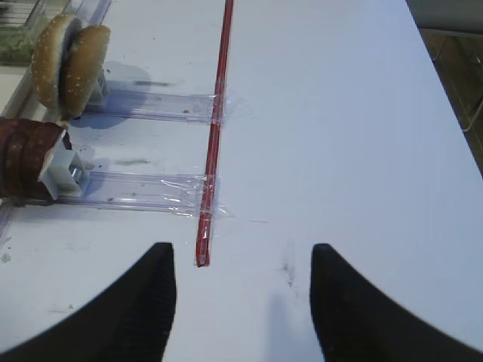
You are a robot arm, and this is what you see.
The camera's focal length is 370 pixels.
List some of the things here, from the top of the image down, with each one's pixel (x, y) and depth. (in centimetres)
- toy burger bun: [52, 44], 30.5 cm
- toy burger bun: [82, 67], 31.4 cm
- clear plastic strip: [194, 108], 39.6 cm
- clear plastic strip: [179, 194], 33.2 cm
- clear plastic strip: [7, 210], 31.2 cm
- red strip: [205, 220], 31.8 cm

